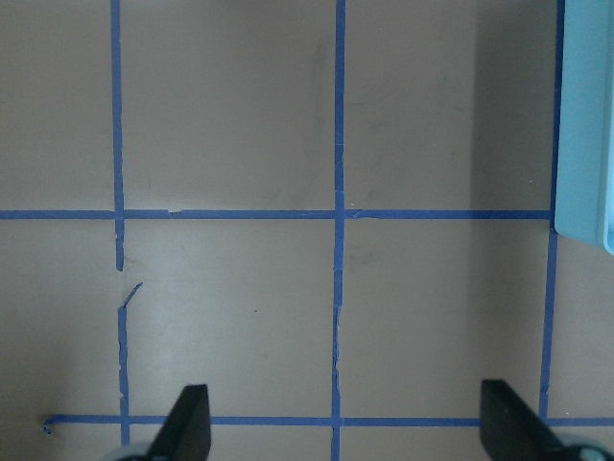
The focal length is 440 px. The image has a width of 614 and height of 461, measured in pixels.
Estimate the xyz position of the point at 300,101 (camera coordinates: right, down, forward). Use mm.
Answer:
(-13, -139, 487)

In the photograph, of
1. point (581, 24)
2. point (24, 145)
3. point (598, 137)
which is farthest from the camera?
point (24, 145)

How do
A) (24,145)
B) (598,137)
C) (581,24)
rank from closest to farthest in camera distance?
(598,137), (581,24), (24,145)

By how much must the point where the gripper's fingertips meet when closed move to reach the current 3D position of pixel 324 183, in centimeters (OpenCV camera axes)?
(0.2, -10.9, 33.5)

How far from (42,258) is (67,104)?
177mm

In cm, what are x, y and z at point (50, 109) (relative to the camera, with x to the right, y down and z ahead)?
(-29.1, -13.0, 49.0)

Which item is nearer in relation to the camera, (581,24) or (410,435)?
(581,24)

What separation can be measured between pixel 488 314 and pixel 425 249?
0.345 feet

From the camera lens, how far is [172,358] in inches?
20.19

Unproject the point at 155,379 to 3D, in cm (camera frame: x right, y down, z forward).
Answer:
(-18.2, 17.7, 51.5)

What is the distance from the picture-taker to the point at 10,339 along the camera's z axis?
0.512m

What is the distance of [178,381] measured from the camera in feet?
1.690

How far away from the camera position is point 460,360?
0.510 m

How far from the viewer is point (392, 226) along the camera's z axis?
498 mm

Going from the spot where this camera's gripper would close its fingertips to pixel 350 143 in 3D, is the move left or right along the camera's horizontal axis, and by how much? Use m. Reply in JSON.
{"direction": "right", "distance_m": 0.031}

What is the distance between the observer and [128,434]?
1.708ft

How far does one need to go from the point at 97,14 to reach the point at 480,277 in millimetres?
513

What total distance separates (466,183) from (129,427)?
0.480m

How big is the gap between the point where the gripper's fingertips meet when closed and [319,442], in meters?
0.408

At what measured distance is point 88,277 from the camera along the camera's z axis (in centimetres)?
50.6

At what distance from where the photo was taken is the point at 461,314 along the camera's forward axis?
50.6 cm

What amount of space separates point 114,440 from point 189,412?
487mm

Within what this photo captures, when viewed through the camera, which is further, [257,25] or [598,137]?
[257,25]

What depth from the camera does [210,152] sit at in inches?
19.40

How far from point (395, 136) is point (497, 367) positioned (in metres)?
0.289

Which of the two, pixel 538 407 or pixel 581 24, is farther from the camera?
pixel 538 407

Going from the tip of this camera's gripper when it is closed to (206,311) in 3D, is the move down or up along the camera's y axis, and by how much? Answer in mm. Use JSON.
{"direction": "down", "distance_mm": 36}
